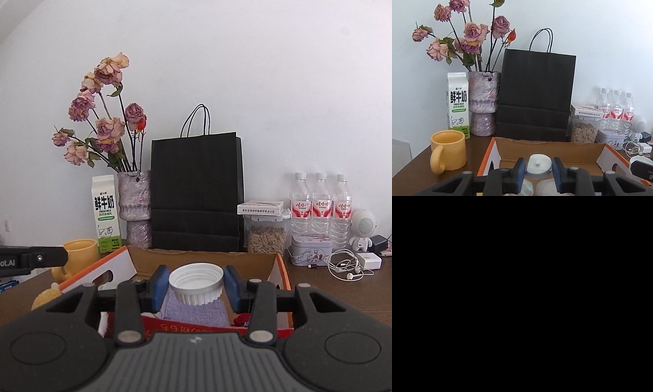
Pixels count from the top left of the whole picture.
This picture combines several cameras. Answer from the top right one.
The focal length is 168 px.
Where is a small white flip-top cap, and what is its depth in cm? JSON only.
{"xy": [538, 166], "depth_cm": 12.9}
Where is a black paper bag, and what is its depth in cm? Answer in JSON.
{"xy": [537, 96], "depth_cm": 57.7}
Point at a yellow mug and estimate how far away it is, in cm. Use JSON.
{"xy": [449, 153], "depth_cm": 35.1}
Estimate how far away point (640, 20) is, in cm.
59.1
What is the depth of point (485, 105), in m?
0.569
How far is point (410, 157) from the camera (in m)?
0.748
